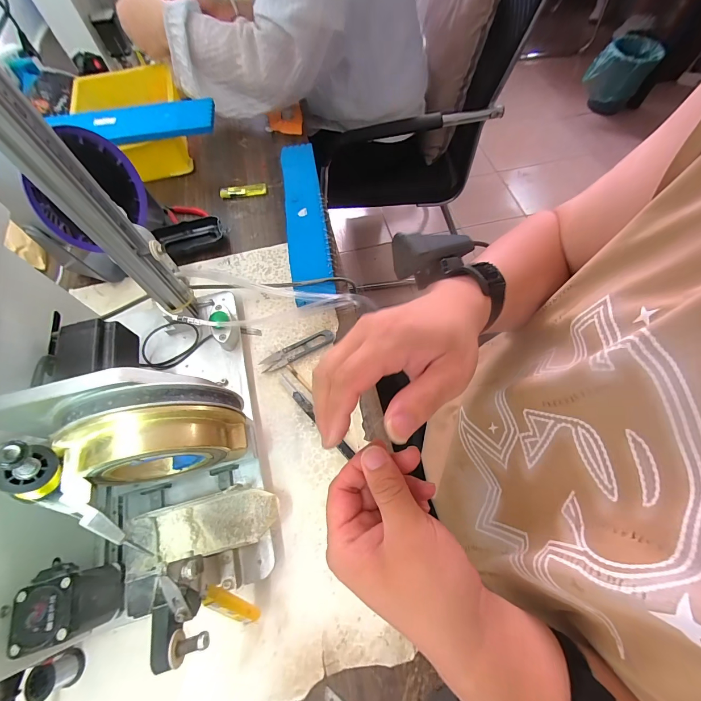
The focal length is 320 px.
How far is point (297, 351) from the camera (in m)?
0.43
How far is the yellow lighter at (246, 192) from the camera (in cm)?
56.6
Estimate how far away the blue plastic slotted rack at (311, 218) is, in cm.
52.0
